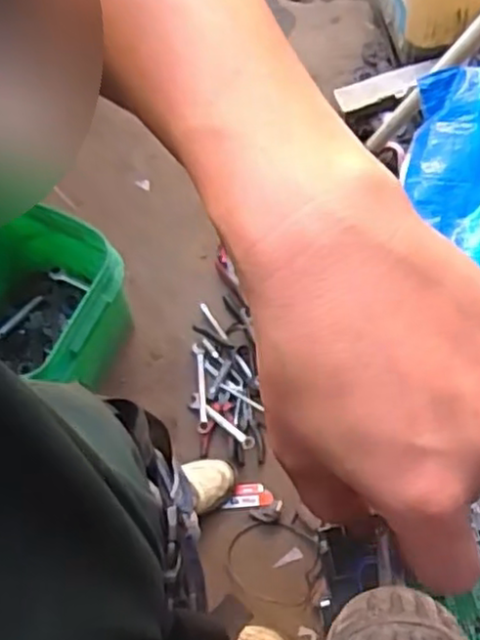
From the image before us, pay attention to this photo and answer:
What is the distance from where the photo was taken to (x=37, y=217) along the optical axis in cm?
132.1

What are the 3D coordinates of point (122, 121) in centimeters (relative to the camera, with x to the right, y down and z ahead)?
(-26.4, -45.3, 163.2)

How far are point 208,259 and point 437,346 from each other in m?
1.363

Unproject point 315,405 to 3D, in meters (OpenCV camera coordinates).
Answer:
(0.023, 0.025, 0.202)

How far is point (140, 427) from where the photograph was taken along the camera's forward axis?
55.1 cm

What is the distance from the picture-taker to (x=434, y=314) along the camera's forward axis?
7.89 inches

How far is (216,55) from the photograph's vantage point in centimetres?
23.2

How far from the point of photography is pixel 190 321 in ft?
4.933

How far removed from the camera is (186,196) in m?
1.586

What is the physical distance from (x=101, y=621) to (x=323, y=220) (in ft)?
0.961

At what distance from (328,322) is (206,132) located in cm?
7.5

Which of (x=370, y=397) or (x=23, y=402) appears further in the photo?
(x=23, y=402)

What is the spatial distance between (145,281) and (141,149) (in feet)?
1.123

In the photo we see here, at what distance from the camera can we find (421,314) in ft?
0.652

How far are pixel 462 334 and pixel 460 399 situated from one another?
0.81 inches

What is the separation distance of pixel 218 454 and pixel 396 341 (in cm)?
123.7

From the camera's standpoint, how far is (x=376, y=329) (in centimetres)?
19.4

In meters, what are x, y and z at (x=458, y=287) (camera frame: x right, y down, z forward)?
(0.068, -0.010, 0.209)

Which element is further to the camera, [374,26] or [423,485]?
[374,26]

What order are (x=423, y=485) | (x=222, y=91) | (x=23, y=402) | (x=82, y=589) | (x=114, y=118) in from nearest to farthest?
1. (x=423, y=485)
2. (x=222, y=91)
3. (x=23, y=402)
4. (x=82, y=589)
5. (x=114, y=118)

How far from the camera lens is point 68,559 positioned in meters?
0.368

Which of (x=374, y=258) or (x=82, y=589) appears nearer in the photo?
(x=374, y=258)

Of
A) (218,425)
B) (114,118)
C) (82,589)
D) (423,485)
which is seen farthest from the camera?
(114,118)
